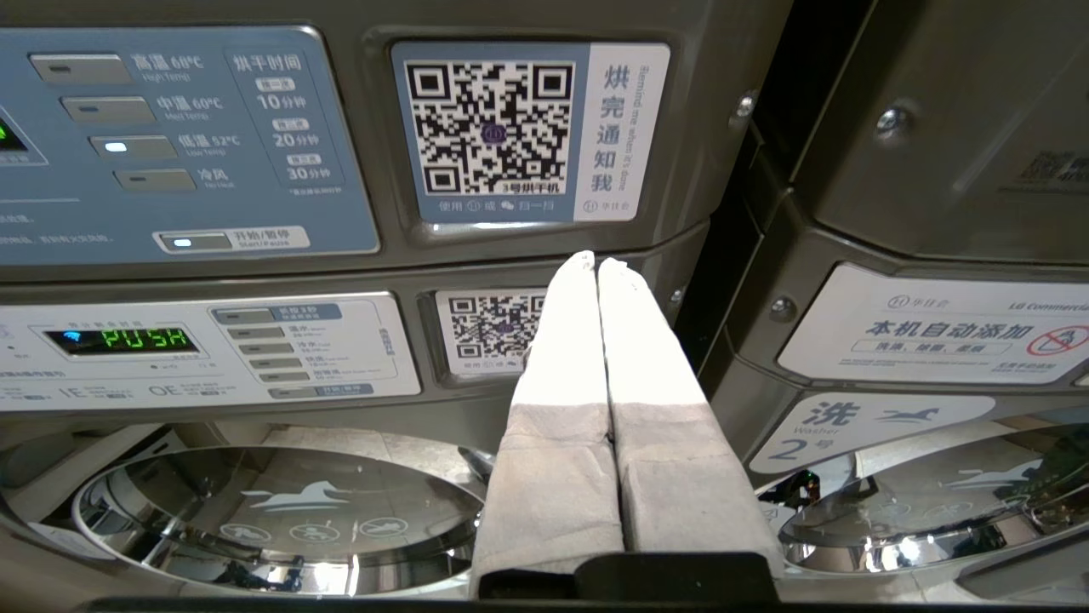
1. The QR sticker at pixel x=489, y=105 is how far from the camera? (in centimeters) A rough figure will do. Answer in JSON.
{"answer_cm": 21}
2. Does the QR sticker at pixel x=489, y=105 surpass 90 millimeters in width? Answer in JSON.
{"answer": false}
